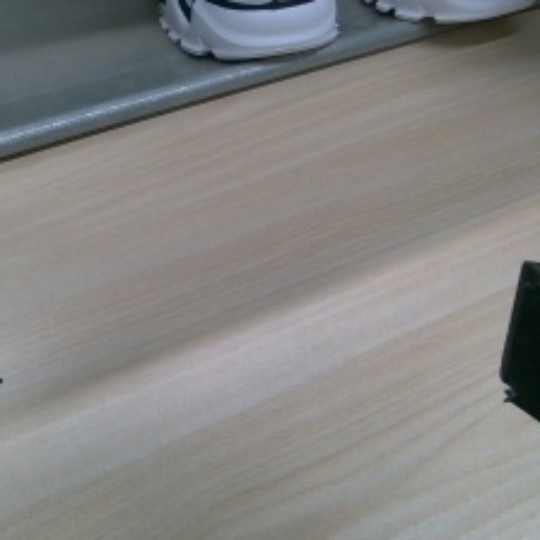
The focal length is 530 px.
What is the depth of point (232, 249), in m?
0.192
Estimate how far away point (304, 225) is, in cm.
20.0
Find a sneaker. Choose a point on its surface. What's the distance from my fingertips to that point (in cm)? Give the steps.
Where the fingertips would meet: at (244, 285), depth ≈ 11.4 cm
Sneaker: at (244, 10), depth ≈ 22.6 cm
Ahead = object depth - fingertip depth = 22.6 - 11.4 = 11.2 cm
Right of the fingertips ≈ 1.0 cm
Down from the fingertips ≈ -11.1 cm
Straight-line distance = √(ahead² + right² + down²) = √(11.2² + 1.0² + (-11.1)²) = 15.8 cm
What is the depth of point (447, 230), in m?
0.202
